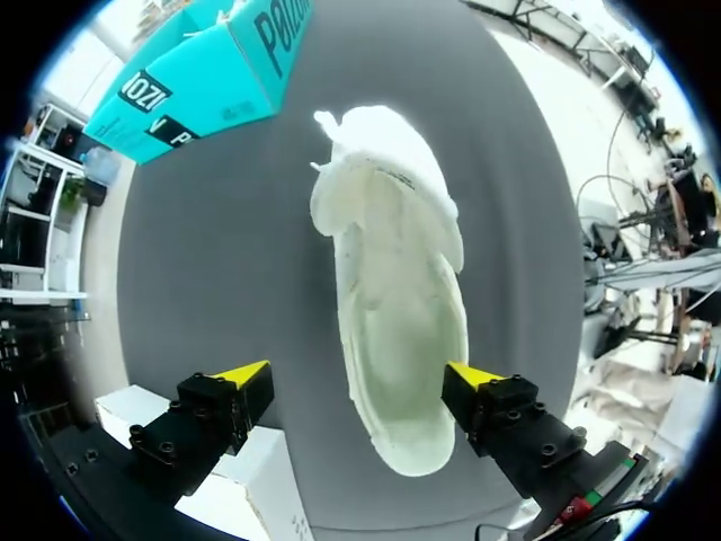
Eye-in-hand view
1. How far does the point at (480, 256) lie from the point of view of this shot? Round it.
About 22 centimetres.
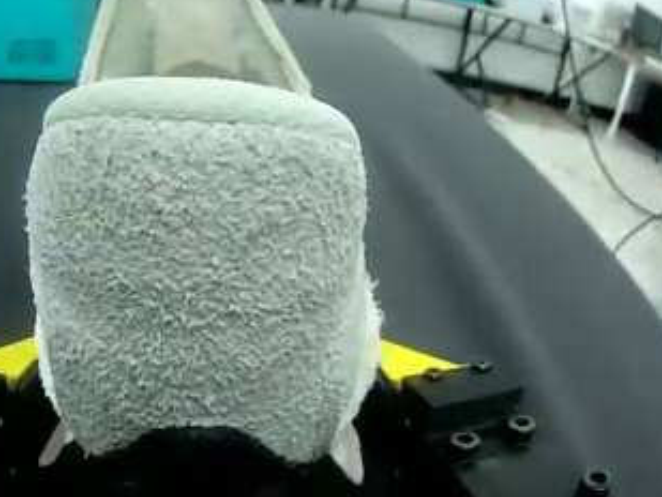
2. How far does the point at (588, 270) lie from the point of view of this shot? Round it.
About 25 centimetres.
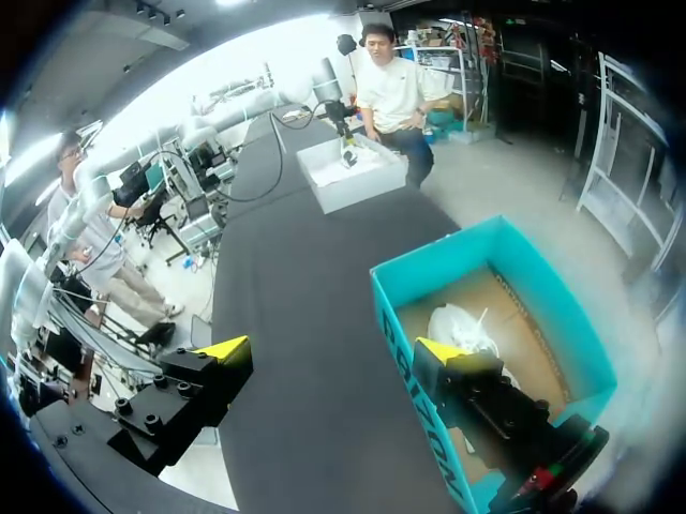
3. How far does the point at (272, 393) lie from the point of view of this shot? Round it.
About 38 centimetres.
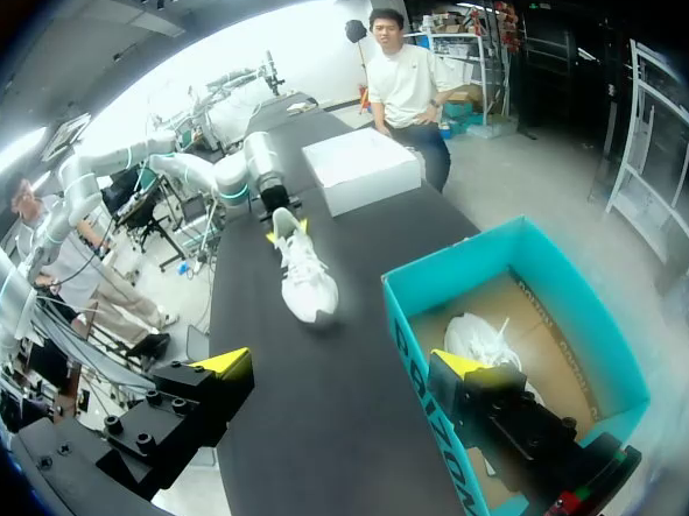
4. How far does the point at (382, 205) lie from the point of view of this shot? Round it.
About 68 centimetres.
